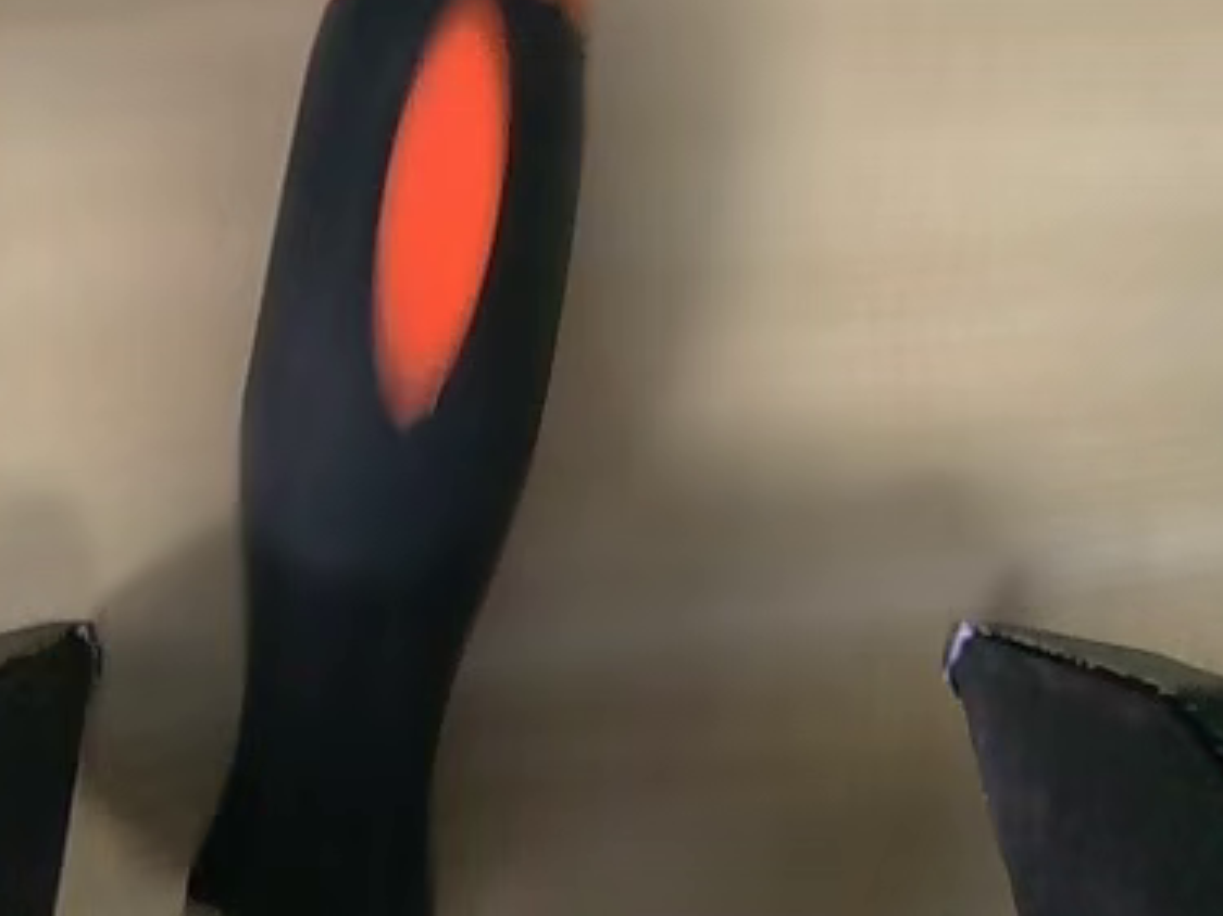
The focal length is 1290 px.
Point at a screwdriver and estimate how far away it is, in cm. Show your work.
Location: (428, 197)
Opposite edges: (239, 510), (498, 558)
Span in the image = √((498 − 239)² + (558 − 510)²) = 263 px
Actual span ≈ 2.0 cm
Depth = focal length × actual span ÷ span in the image = 1290 × 2.0 ÷ 263 = 9.8 cm
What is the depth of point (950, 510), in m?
0.11
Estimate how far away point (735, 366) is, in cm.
11.5
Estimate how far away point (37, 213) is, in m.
0.12
